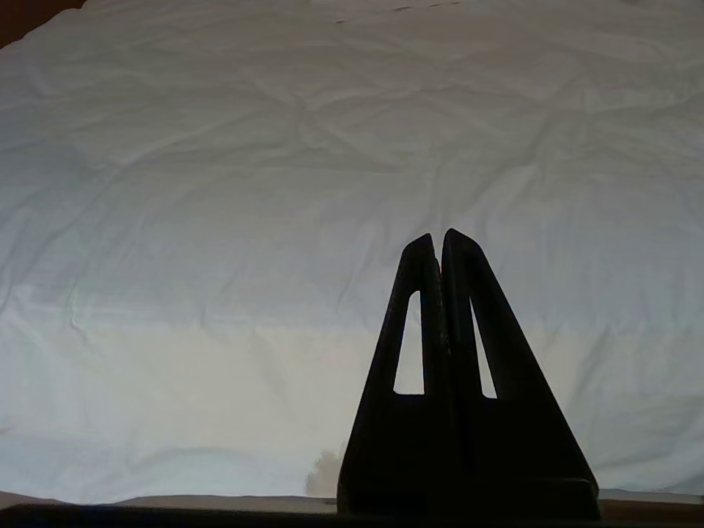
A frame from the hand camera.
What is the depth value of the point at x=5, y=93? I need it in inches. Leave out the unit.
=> 24.1
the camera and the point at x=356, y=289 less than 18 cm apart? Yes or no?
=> no
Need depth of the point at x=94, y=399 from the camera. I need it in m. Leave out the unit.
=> 0.435
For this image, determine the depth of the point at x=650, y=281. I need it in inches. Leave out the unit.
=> 12.9
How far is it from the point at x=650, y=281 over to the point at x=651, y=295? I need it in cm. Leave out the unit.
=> 1.1
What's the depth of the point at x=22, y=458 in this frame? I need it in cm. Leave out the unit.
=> 50.7
